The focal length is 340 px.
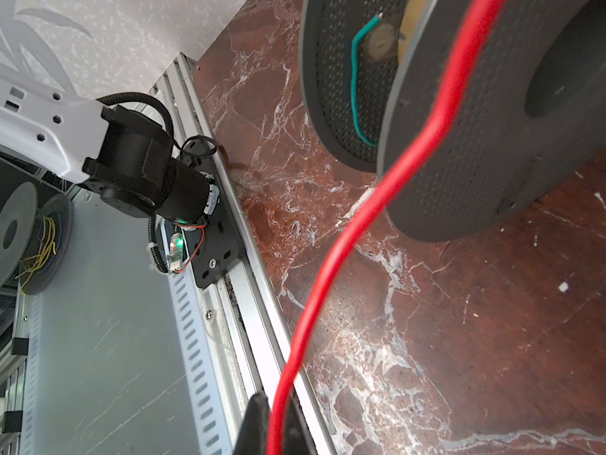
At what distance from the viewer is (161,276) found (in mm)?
425

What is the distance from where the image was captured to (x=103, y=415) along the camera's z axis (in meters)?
0.409

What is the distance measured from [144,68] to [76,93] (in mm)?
124

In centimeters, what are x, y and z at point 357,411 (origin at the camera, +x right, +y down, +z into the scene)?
(3.8, 12.4, 26.0)

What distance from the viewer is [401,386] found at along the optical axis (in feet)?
0.818

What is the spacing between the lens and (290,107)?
390 millimetres

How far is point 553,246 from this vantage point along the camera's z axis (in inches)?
8.95

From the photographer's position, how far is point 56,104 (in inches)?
9.94

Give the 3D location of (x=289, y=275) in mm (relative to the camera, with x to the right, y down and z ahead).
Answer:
(-15, 42, 325)

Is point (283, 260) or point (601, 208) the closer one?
point (601, 208)

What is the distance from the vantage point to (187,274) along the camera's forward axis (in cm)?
40.0

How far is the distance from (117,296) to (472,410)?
1.447 ft

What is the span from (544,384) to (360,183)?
176mm

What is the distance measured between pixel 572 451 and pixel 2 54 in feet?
2.462

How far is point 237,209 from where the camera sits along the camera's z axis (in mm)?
388

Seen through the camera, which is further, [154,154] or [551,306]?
[154,154]

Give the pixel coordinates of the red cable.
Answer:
(324, 268)

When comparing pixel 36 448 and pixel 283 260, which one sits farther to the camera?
pixel 36 448
